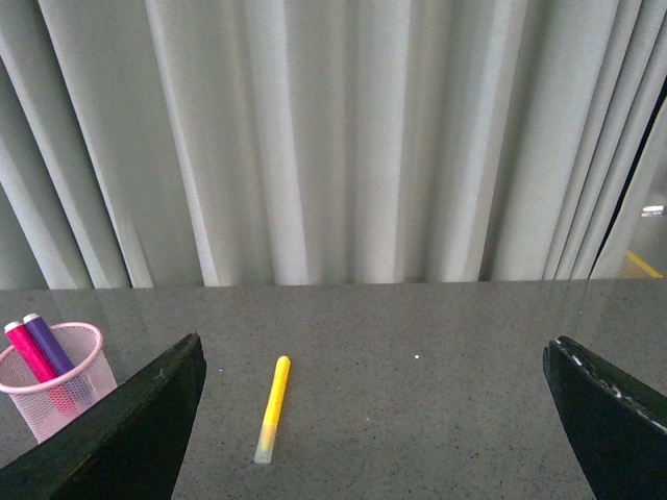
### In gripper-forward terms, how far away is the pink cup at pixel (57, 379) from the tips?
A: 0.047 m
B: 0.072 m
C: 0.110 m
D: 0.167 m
D: 0.167 m

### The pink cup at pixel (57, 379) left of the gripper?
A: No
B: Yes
B: Yes

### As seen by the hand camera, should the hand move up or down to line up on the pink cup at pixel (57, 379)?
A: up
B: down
B: down

